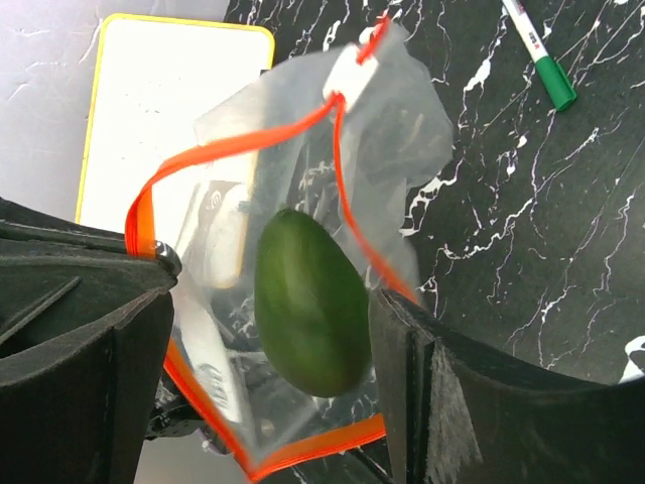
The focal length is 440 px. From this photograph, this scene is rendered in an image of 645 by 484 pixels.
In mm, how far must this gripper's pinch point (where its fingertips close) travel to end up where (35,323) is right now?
93

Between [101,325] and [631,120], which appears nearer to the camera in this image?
[101,325]

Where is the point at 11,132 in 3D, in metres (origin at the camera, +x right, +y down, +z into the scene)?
(-0.367, -0.129, 0.489)

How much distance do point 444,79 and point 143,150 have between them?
330mm

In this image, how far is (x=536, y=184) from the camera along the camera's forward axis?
1.079 feet

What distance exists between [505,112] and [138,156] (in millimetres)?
381

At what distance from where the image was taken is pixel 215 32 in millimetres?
479

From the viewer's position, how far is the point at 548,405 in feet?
0.159

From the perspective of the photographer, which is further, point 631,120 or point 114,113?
point 114,113

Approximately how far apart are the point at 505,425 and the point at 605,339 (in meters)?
0.291

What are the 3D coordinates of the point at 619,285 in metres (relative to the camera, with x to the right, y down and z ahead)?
(0.192, 0.029, 0.294)

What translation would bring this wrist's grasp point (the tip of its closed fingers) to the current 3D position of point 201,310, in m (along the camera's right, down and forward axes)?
(-0.030, 0.008, 0.023)

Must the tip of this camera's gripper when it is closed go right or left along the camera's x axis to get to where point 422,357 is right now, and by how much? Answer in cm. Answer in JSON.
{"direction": "right", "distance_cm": 3.8}

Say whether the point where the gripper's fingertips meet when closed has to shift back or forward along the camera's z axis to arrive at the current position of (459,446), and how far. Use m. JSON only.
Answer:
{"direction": "back", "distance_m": 0.076}

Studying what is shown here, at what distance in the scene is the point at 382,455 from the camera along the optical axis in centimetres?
39.2

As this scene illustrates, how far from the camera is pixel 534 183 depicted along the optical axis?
1.081 feet

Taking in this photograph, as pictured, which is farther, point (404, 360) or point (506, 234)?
point (506, 234)

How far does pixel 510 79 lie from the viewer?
0.345 metres

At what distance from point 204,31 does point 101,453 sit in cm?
49.1

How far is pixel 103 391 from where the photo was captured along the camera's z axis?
86 millimetres

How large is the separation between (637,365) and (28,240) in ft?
1.128

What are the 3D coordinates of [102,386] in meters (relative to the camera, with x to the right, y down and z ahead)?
(-0.045, 0.030, 0.086)

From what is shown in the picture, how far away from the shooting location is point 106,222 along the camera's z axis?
0.494 m

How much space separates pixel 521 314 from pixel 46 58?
1.826 ft

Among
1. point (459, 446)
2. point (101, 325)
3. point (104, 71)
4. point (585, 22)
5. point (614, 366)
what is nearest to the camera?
point (459, 446)

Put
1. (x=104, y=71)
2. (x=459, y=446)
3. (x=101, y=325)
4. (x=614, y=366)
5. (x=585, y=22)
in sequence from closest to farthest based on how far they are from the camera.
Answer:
1. (x=459, y=446)
2. (x=101, y=325)
3. (x=614, y=366)
4. (x=585, y=22)
5. (x=104, y=71)

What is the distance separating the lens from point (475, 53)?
0.364 meters
